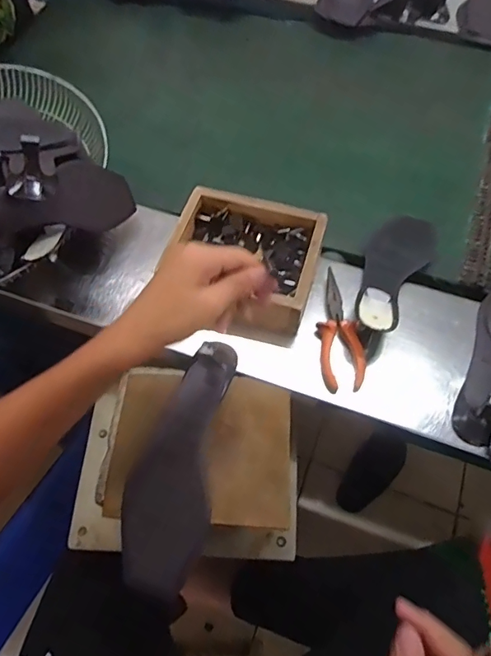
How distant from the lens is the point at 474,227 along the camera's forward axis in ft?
2.26

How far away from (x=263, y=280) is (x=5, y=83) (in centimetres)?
63.0

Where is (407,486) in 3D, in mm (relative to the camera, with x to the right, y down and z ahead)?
(439, 430, 1298)

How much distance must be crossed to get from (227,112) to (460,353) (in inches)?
25.21

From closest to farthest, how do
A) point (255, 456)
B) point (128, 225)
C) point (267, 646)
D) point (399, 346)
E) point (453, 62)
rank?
1. point (255, 456)
2. point (399, 346)
3. point (128, 225)
4. point (453, 62)
5. point (267, 646)

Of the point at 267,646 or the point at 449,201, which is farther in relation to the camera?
the point at 267,646

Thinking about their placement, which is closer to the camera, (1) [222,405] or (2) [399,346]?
(1) [222,405]

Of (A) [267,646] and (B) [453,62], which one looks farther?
(A) [267,646]

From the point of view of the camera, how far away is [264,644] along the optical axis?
1120mm

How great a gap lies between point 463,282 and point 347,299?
16.9cm

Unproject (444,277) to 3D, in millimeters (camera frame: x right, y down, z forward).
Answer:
(273, -70, 657)

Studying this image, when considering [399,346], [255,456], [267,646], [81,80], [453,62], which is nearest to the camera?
[255,456]

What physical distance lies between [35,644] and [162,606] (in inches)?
10.59

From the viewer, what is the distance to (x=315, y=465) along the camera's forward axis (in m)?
1.30

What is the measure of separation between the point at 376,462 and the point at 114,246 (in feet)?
3.01

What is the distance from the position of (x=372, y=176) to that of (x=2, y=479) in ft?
2.15

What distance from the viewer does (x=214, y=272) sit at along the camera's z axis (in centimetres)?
39.6

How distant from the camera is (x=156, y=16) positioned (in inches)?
39.45

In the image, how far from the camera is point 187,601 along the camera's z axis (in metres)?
1.15

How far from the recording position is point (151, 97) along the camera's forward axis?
3.031 feet

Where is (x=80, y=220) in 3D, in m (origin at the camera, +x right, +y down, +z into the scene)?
(-0.204, -0.133, 0.589)

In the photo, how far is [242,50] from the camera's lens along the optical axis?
94.3 cm

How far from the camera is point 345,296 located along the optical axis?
24.29 inches
